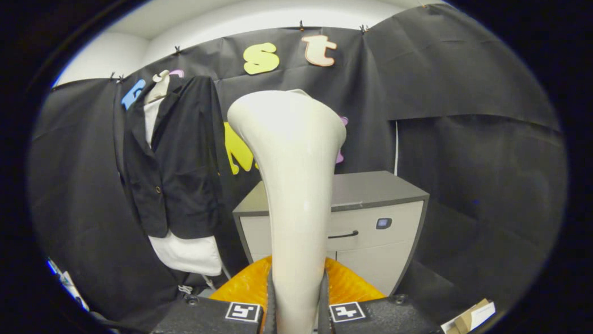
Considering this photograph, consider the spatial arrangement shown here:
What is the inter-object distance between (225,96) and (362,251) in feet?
3.165

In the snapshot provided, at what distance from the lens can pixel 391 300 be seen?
0.053m

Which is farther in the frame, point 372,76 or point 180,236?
point 372,76

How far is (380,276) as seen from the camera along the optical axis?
495mm

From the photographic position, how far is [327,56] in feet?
2.591

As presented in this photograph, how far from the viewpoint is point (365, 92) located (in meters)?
0.858

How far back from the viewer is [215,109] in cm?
50.6

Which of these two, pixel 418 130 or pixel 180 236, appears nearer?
pixel 180 236

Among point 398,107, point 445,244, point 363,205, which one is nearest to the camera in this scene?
point 363,205

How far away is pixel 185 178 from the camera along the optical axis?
46.7cm

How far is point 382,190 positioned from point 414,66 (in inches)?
25.89

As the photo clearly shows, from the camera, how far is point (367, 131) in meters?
0.898

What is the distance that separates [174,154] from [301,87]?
2.179ft

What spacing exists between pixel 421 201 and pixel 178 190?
702 mm

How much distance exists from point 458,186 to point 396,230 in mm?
386

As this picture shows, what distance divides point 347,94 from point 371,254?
2.688 feet

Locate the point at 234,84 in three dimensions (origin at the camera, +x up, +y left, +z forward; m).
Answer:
(0.488, 0.310, 0.821)

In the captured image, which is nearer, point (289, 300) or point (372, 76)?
point (289, 300)

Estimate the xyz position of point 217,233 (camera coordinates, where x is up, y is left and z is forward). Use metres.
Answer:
(-0.243, 0.260, 0.534)

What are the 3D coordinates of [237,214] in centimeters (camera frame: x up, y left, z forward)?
(-13.7, 15.4, 44.8)

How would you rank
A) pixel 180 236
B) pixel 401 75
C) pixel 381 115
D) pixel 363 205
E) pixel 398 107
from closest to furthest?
pixel 363 205
pixel 180 236
pixel 401 75
pixel 398 107
pixel 381 115

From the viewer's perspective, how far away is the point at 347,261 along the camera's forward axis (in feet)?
1.568

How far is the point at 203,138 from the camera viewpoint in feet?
1.577
